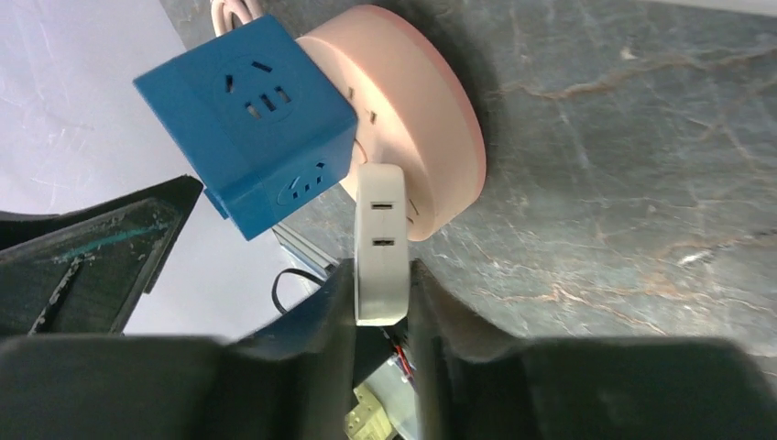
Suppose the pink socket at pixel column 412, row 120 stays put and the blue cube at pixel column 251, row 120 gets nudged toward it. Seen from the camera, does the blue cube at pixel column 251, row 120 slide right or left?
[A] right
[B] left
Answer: A
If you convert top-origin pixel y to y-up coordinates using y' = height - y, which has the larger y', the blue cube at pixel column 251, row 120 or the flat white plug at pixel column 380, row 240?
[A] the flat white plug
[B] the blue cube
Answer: B
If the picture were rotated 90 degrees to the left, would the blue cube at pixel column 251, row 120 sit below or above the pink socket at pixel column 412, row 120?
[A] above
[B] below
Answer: B
